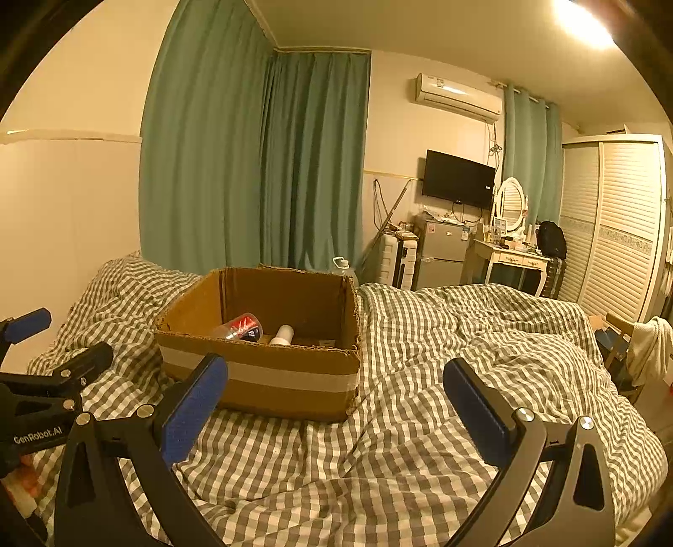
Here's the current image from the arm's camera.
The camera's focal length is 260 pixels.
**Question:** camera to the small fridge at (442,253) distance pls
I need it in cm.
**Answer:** The depth is 199.3 centimeters.

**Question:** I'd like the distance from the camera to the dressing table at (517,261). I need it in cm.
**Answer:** I'd estimate 188.5 centimeters.

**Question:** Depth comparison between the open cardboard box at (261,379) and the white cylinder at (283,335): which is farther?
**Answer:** It would be the white cylinder.

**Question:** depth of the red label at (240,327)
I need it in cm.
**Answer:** 45.6 centimeters or so.

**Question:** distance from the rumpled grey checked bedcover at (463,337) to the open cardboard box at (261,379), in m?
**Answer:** Straight line: 0.485 meters.

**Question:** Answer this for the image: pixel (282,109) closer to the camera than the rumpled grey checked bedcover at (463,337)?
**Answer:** no

